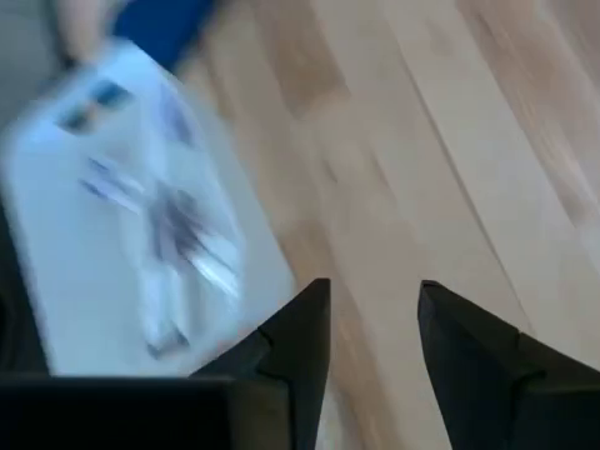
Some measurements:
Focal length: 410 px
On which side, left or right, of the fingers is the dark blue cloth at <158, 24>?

Left

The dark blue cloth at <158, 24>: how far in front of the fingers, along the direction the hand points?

Approximately 272 millimeters

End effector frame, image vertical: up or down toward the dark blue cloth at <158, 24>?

Up

